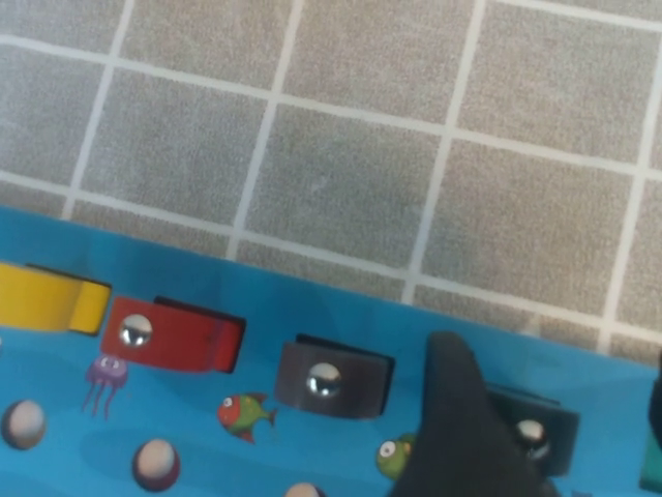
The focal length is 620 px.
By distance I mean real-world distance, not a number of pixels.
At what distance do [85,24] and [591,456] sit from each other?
185mm

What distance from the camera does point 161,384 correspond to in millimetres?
164

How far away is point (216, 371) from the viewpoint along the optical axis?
16.2 centimetres

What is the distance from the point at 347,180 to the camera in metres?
0.174

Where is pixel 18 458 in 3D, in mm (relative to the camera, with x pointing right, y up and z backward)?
(-80, -54, -166)

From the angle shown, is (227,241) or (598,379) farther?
(227,241)

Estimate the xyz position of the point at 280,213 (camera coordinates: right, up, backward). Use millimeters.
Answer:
(-12, 12, -174)

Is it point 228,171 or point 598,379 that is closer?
point 598,379

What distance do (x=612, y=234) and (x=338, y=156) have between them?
75mm

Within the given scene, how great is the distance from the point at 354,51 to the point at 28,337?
120 millimetres

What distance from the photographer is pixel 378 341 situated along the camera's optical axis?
159 millimetres

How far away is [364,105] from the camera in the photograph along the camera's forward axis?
17.7cm

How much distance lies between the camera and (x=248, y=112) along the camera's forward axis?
0.180 metres

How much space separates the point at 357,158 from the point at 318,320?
1.85 inches

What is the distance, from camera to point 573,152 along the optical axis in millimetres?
167

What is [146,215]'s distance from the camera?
0.587ft

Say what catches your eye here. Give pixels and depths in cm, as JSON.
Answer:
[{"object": "block", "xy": [533, 422], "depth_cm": 11.9}]
